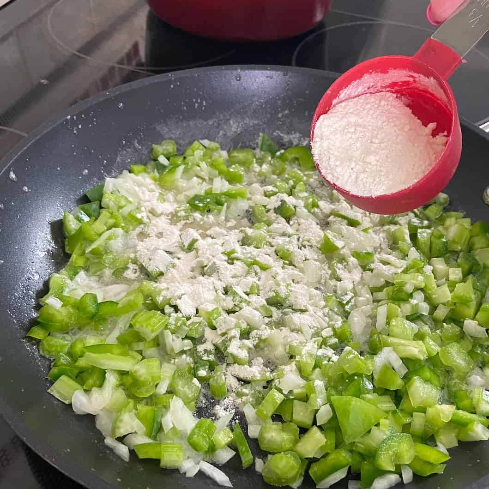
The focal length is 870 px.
How wide is the white flour in measuring cup @ x=374, y=145, so I know how far to open the claw?
0.060 m.
